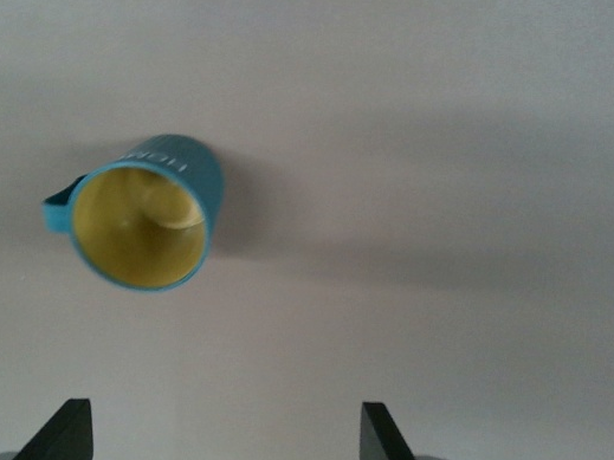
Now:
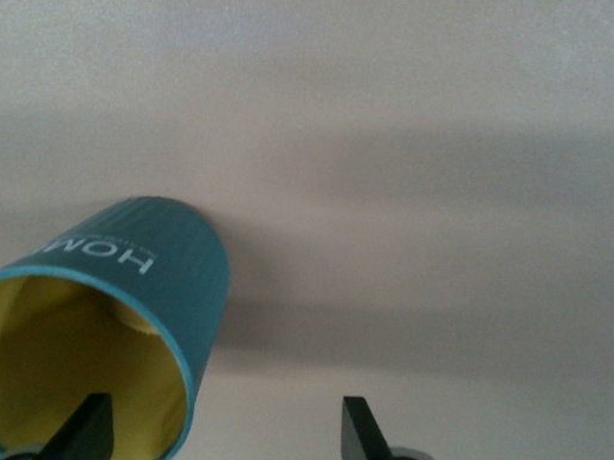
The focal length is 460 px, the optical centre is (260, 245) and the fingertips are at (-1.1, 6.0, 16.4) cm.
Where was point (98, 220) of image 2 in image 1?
[148, 144]
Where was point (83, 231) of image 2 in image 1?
[143, 149]
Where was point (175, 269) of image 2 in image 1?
[197, 171]
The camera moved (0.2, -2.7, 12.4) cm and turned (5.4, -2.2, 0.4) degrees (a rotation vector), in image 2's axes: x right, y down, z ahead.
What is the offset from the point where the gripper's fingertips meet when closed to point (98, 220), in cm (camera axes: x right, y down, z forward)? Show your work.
Match in image 1: (148, 144)
Lens distortion: small
With the camera's turn undone = (148, 144) rotated by (-5.4, 2.2, -0.4) degrees = (168, 190)
Disparity in x = 168 - 98 = 70 px
Pixels from centre = 168 - 260 = -92 px
Depth = (focal length * move right - pixels from centre * move ahead) / disparity = (460 * 0.2 - (-92) * 12.4) / 70 = (92 - (-1140.8)) / 70 = 1232.8 / 70 = 17.6 cm
Right of the camera = (x - centre x) * depth / focal length = (98 - 260) * 17.6 / 460 = -6.2 cm
Down from the camera = (y - centre y) * depth / focal length = (220 - 245) * 17.6 / 460 = -1.0 cm
Offset = (right, down, depth) - fingertips = (-6.2, -1.0, 17.6) - (-1.1, 6.0, 16.4) = (-5.1, -7.0, 1.2) cm
Would the fingertips close on that exact spot? no
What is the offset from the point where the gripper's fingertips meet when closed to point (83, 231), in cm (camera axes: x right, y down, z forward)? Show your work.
Match in image 1: (143, 149)
Lens distortion: small
With the camera's turn undone = (143, 149) rotated by (-5.4, 2.2, -0.4) degrees = (163, 195)
Disparity in x = 163 - 83 = 80 px
Pixels from centre = 163 - 260 = -97 px
Depth = (focal length * move right - pixels from centre * move ahead) / disparity = (460 * 0.2 - (-97) * 12.4) / 80 = (92 - (-1202.8)) / 80 = 1294.8 / 80 = 16.2 cm
Right of the camera = (x - centre x) * depth / focal length = (83 - 260) * 16.2 / 460 = -6.2 cm
Down from the camera = (y - centre y) * depth / focal length = (231 - 245) * 16.2 / 460 = -0.5 cm
Offset = (right, down, depth) - fingertips = (-6.2, -0.5, 16.2) - (-1.1, 6.0, 16.4) = (-5.1, -6.5, -0.2) cm
Would the fingertips close on that exact spot? no
